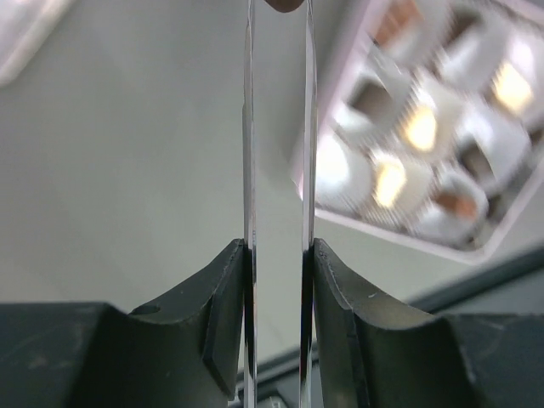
Would the point at (109, 199) be farther from the viewpoint than the point at (236, 31)? Return a boolean.

true

How far do you reckon the point at (452, 95) is from the point at (456, 34) (meters)? Reply in plain English.

0.044 metres or so.

Tell me the distance from the viewpoint to the point at (452, 95). I need it in meters. Reply in plain English.

Maybe 0.259 metres.

Depth of the point at (121, 46) from the viewer (meters)? Reply in plain English.

The depth is 0.249 metres.

How far back from the lens is the point at (349, 368) (meters)? Reply in plain English.

Its depth is about 0.071 metres.

please estimate depth for the point at (456, 34)
I need it in meters. Reply in plain English.

0.249 metres or so.

What is the true 3D distance from the point at (121, 46) to the point at (236, 31) (meters)? Reply in plain English.

Around 0.088 metres.

Estimate the distance from the camera to the point at (243, 92). I need it in meters. Reply in plain English.

It's roughly 0.270 metres from the lens.

